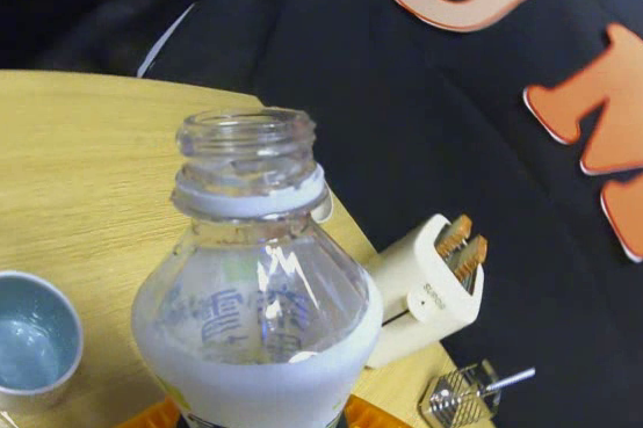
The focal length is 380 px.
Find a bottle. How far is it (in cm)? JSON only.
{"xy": [254, 303], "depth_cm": 7.9}
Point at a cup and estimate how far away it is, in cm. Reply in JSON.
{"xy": [17, 317], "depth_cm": 22.4}
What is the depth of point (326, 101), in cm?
71.4
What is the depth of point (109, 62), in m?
0.864
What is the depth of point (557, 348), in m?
0.483
